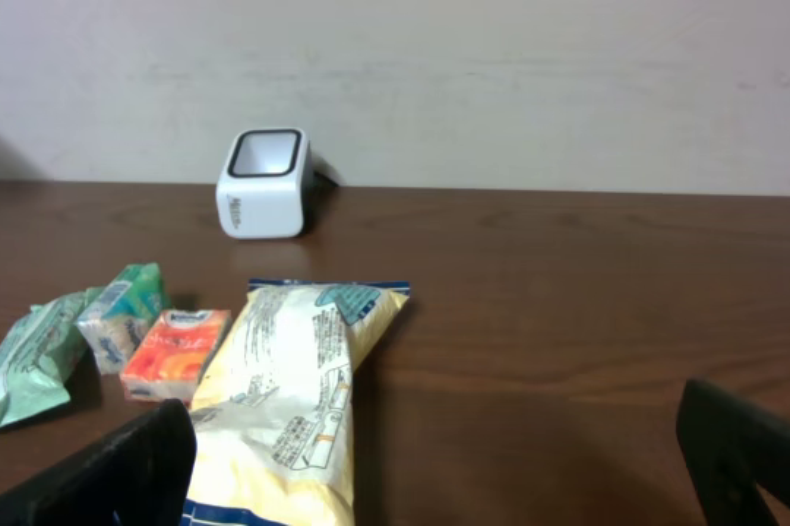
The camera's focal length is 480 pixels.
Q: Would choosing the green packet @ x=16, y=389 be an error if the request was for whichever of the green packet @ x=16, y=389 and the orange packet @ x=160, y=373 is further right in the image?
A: Yes
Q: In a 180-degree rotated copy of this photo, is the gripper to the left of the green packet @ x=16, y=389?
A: Yes
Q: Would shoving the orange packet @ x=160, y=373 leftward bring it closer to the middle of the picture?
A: No
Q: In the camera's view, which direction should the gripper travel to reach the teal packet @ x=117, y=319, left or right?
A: Left
